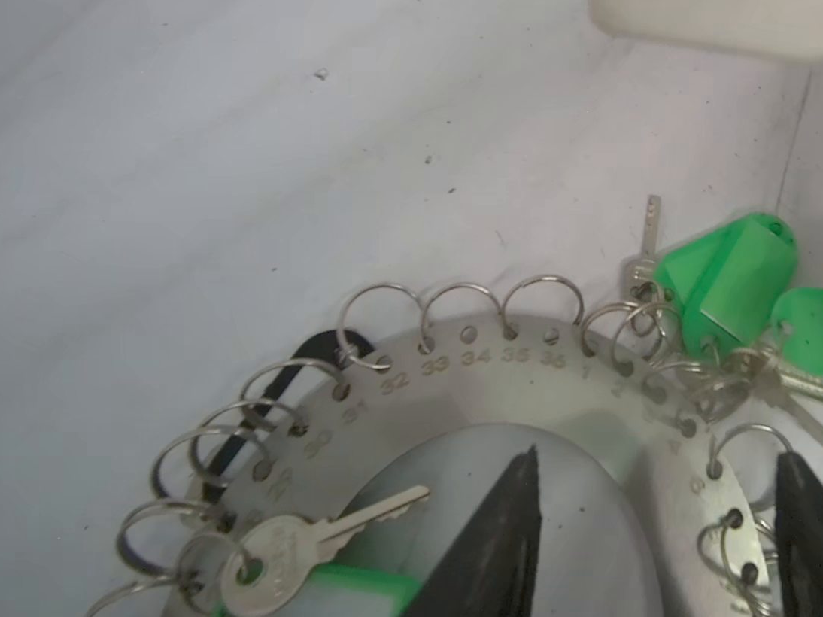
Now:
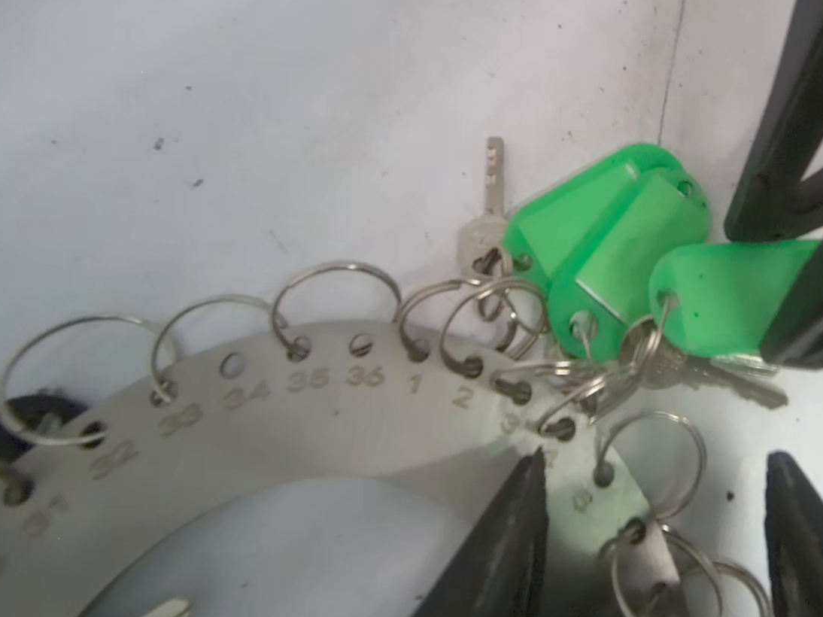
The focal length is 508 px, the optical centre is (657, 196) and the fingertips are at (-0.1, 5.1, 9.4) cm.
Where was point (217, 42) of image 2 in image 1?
[467, 90]
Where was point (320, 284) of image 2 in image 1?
[531, 289]
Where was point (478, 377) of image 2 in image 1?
[630, 376]
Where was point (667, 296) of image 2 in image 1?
[785, 324]
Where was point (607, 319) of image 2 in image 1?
[729, 341]
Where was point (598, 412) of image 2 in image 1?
[713, 419]
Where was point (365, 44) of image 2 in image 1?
[566, 103]
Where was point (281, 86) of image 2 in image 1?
[508, 128]
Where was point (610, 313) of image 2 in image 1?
[732, 336]
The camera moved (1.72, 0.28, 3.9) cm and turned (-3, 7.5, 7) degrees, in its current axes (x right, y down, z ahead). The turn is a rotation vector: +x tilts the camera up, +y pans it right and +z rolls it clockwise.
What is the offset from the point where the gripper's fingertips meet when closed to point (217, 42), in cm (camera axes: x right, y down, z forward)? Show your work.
Match in image 1: (467, 90)
Lens distortion: small
Without the rotation = (467, 90) rotated by (3, -7.5, -7) degrees = (370, 84)
Parallax in x = 370 - 217 = 153 px
Pixels from centre = 370 - 657 = -287 px
Depth = (focal length * move right - pixels from centre * move ahead) / parallax = (508 * 1.72 - (-287) * 3.9) / 153 = (873.76 - (-1119.3)) / 153 = 1993.06 / 153 = 13.0 cm
Right of the camera ~ -11.3 cm
Down from the camera ~ -3.7 cm
Offset = (right, down, depth) - fingertips = (-11.3, -3.7, 13.0) - (-0.1, 5.1, 9.4) = (-11.2, -8.8, 3.6) cm
Between the fingers? no
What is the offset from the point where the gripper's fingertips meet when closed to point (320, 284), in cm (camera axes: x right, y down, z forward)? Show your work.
Match in image 1: (531, 289)
Lens distortion: small
Without the rotation = (531, 289) rotated by (3, -7.5, -7) degrees = (471, 284)
Parallax in x = 471 - 320 = 151 px
Pixels from centre = 471 - 657 = -186 px
Depth = (focal length * move right - pixels from centre * move ahead) / parallax = (508 * 1.72 - (-186) * 3.9) / 151 = (873.76 - (-725.4)) / 151 = 1599.16 / 151 = 10.6 cm
Right of the camera = (x - centre x) * depth / focal length = (320 - 657) * 10.6 / 508 = -7.0 cm
Down from the camera = (y - centre y) * depth / focal length = (284 - 196) * 10.6 / 508 = 1.8 cm
Offset = (right, down, depth) - fingertips = (-7.0, 1.8, 10.6) - (-0.1, 5.1, 9.4) = (-6.9, -3.3, 1.2) cm
Between the fingers? no
